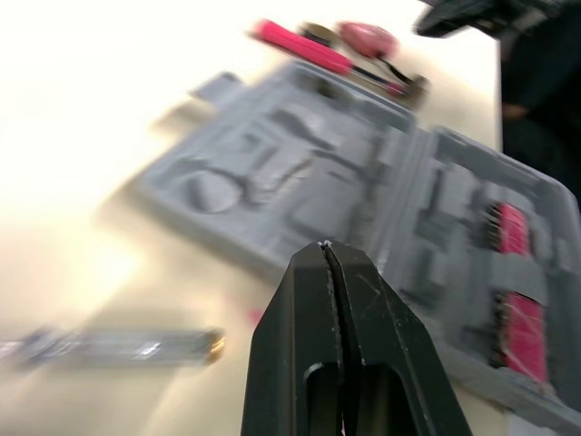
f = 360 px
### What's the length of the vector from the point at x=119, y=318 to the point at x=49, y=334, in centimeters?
2.5cm

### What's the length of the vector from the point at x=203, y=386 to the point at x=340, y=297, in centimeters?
9.8cm

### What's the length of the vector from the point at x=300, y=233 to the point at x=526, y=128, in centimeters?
84.7cm

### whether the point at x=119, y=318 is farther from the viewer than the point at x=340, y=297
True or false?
True

